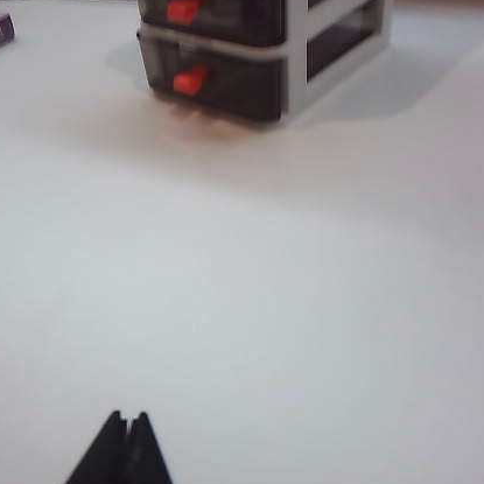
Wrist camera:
lateral correction for the drawer at (239, 86) - 43 mm right
jaw tips to the drawer at (239, 86) forward along the gripper's pointing direction - 299 mm
